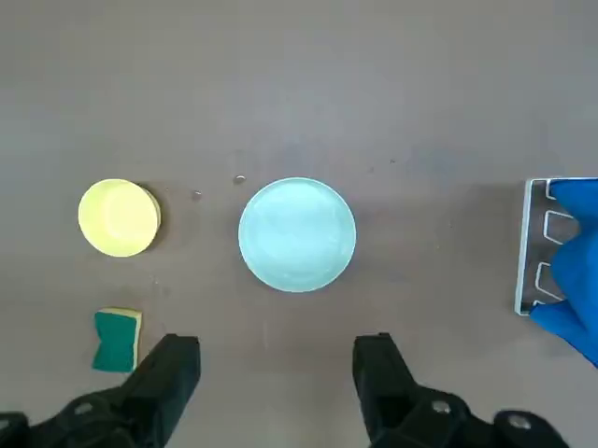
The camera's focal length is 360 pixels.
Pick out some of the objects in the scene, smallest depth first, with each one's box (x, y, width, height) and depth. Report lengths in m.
1. blue cloth: [531, 180, 67, 187], 0.485 m
2. yellow cup: [78, 179, 83, 78], 0.576 m
3. light blue plate: [238, 177, 118, 115], 0.584 m
4. green sponge: [93, 307, 49, 65], 0.604 m

